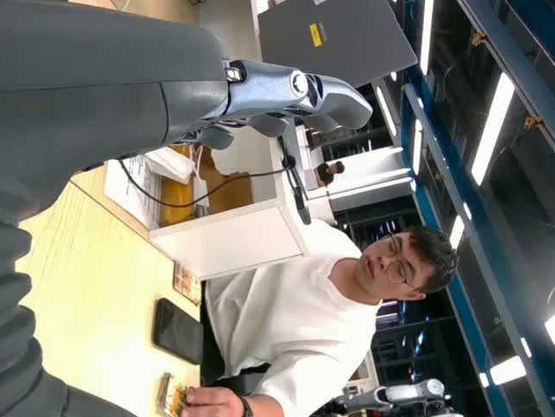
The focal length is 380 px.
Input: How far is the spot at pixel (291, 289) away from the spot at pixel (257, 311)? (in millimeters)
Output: 93
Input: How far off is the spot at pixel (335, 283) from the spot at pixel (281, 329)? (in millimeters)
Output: 159
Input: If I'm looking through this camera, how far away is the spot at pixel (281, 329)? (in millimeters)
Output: 831
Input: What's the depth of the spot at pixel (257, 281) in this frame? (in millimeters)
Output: 883
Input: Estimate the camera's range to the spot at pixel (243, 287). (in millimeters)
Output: 887
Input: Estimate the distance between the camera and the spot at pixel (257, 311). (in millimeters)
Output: 867
